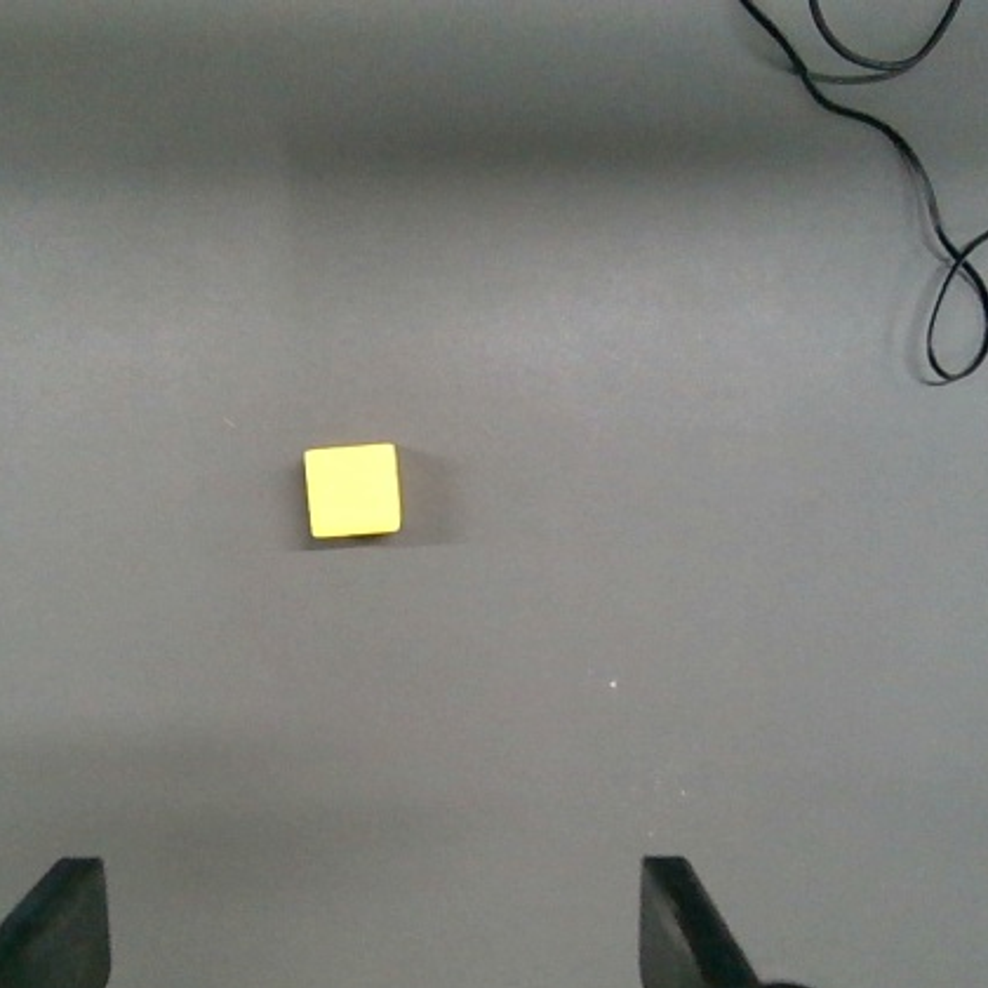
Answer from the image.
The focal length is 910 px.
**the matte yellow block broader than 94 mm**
No

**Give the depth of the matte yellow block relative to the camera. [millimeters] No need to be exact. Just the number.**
508

